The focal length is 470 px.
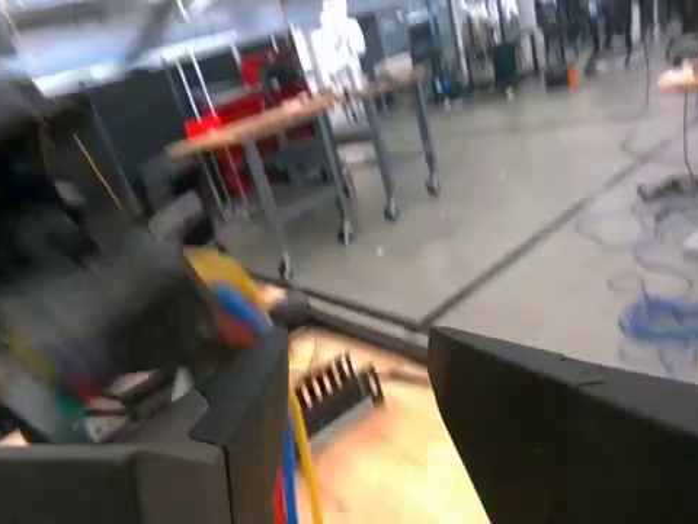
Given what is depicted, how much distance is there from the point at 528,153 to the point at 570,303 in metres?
2.507

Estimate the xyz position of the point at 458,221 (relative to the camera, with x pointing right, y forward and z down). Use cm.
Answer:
(74.4, 328.9, -27.3)

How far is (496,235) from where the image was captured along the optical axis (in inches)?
115.34

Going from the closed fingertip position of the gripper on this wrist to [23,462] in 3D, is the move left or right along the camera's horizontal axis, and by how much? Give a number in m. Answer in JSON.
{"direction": "left", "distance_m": 0.027}

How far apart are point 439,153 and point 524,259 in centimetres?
271.0

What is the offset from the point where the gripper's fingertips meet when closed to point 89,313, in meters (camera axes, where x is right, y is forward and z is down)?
(-0.095, 0.051, -0.001)

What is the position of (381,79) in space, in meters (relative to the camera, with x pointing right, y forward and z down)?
(0.233, 3.473, -1.334)

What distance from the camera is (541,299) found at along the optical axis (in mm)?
2188

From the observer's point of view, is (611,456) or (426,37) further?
(426,37)

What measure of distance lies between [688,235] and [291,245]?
2519mm

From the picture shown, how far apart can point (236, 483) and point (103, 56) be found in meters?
5.086

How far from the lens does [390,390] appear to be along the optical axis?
53.1 cm

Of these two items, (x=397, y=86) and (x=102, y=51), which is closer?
(x=397, y=86)

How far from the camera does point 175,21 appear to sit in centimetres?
444.8

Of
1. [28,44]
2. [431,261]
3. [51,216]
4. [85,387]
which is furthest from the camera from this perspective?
[28,44]

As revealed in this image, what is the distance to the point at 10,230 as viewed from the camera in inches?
6.88

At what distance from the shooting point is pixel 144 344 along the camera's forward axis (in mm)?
165

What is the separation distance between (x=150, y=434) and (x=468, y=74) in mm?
6322

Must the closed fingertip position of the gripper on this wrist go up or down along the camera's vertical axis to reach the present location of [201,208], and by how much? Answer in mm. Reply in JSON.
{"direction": "up", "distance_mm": 48}

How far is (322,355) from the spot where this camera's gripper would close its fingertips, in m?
0.533

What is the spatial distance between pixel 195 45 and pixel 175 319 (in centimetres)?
510.5

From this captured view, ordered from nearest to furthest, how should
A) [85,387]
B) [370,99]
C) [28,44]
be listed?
[85,387]
[370,99]
[28,44]

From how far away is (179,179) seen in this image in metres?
0.237

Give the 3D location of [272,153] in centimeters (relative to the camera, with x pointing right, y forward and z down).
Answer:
(-63.6, 386.1, -89.4)

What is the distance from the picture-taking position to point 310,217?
14.285 ft

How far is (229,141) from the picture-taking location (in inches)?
115.55
